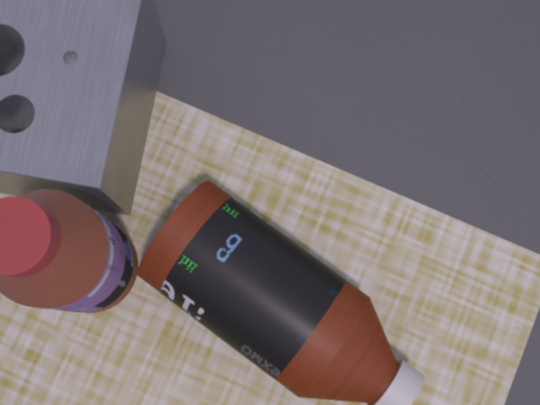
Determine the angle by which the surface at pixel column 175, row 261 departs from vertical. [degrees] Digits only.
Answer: 63
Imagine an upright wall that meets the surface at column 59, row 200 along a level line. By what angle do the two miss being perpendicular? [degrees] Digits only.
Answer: 63
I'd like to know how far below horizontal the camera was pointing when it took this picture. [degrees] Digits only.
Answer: 80
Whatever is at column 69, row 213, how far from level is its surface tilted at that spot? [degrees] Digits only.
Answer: 63
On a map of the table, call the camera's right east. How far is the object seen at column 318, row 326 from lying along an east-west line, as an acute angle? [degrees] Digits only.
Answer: 36
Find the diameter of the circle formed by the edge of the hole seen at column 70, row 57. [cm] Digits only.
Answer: 0.7
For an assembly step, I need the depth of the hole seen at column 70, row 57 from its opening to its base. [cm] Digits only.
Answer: 0.4
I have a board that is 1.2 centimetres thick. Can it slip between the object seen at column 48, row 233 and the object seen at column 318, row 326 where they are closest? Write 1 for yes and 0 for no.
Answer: 0
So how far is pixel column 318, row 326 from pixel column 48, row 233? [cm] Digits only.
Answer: 13.0
